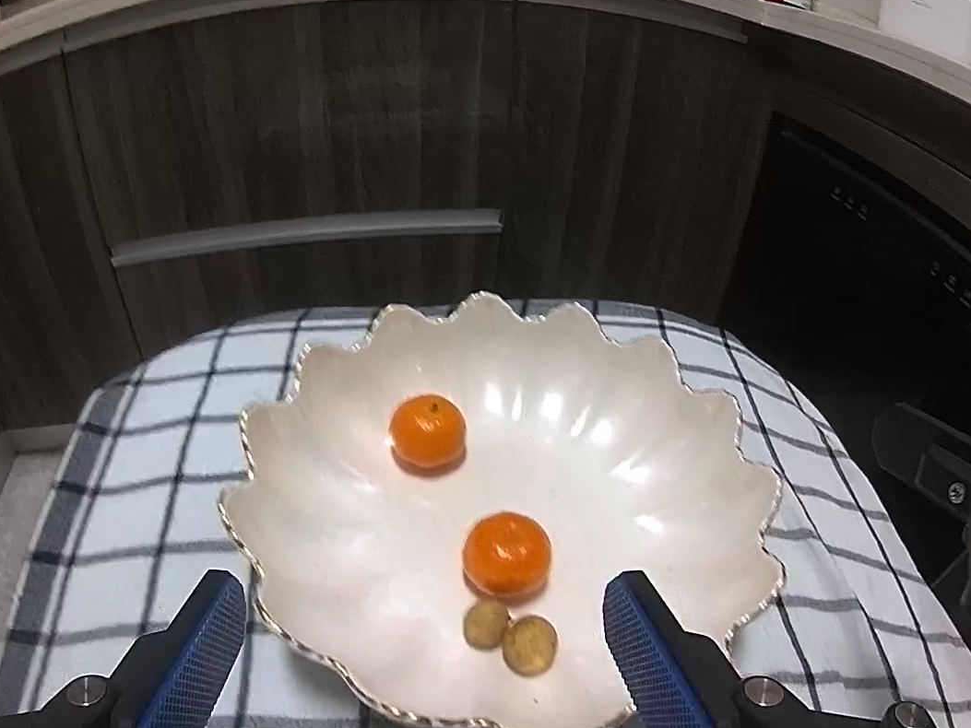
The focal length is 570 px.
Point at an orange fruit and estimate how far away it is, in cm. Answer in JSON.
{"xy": [504, 552], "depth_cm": 26.5}
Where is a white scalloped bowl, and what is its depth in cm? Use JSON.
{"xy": [586, 431], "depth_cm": 35.9}
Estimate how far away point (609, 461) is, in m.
0.345
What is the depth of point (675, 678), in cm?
7.8
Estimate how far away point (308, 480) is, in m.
0.312
